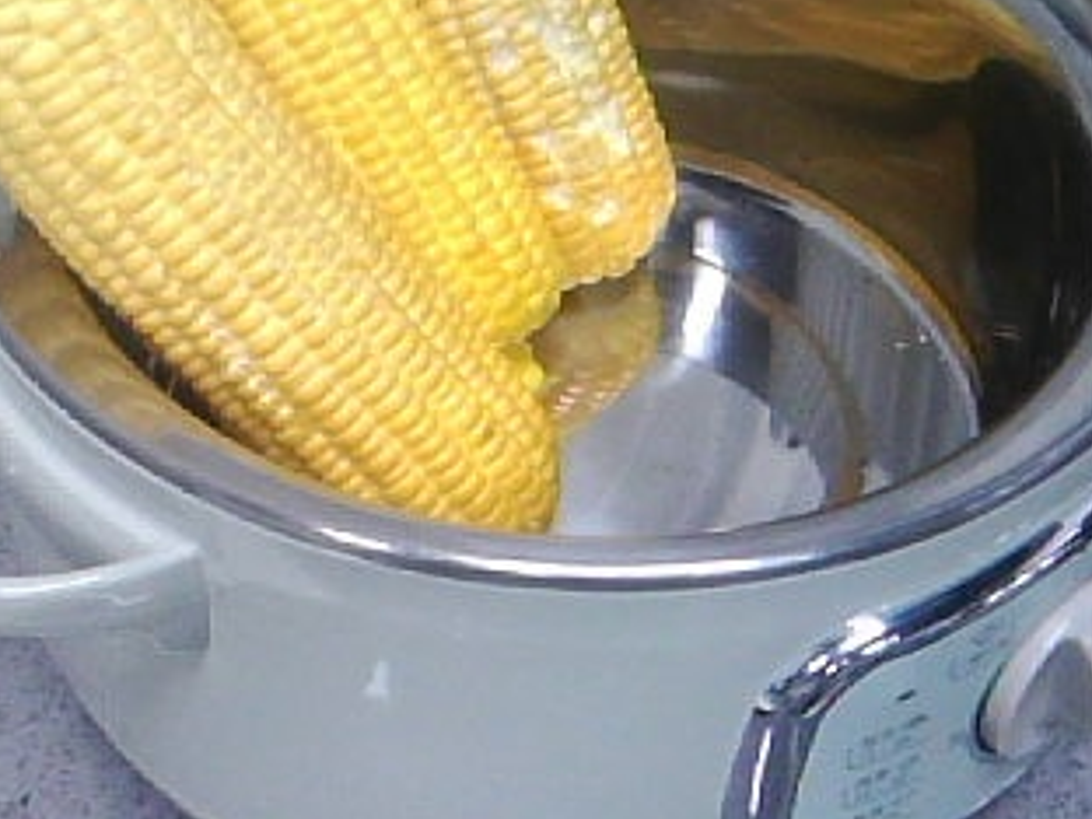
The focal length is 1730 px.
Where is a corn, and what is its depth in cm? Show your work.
Location: (78, 64)
Edges: (70, 264), (265, 83)
Size in the image = sqrt((265 - 70)^2 + (264 - 83)^2) = 266 px
Actual size: about 4.6 cm
Distance = focal length * actual size / size in the image = 1730 * 4.6 / 266 = 29.9 cm
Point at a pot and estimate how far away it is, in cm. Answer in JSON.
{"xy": [834, 582], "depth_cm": 27.1}
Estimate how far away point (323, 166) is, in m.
0.31
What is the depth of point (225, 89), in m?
0.29
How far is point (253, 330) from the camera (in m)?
0.30
